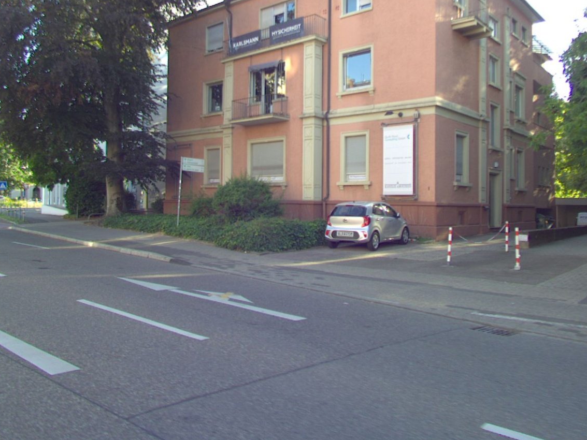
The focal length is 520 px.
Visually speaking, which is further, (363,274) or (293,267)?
(293,267)

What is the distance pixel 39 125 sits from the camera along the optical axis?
22650 millimetres

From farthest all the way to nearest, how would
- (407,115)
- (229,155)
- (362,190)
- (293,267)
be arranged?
(229,155), (362,190), (407,115), (293,267)

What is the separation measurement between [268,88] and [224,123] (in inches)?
133

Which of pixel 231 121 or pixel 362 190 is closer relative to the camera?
pixel 362 190

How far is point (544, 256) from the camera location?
15066 mm

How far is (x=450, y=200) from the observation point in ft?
66.3

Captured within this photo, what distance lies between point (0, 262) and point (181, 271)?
4295 millimetres

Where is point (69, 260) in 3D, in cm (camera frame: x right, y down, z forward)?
(-581, 103, 1321)

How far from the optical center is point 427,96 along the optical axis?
19.2 metres

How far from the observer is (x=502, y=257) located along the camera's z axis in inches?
590

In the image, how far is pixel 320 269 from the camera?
495 inches

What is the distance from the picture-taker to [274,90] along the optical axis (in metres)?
27.2

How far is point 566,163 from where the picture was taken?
50.9 m

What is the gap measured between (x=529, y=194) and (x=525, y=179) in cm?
106

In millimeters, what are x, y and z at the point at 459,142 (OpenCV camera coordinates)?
(6743, -3068, 21209)

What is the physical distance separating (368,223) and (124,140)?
16823 mm

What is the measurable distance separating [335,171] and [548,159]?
2220 cm

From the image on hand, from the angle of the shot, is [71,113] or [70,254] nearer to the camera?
[70,254]

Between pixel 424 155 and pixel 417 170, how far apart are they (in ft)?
1.95

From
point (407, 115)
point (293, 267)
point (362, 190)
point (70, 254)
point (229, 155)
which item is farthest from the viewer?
point (229, 155)

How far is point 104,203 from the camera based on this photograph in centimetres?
2861

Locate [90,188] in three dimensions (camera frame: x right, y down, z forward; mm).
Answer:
(-13504, -2032, 33696)
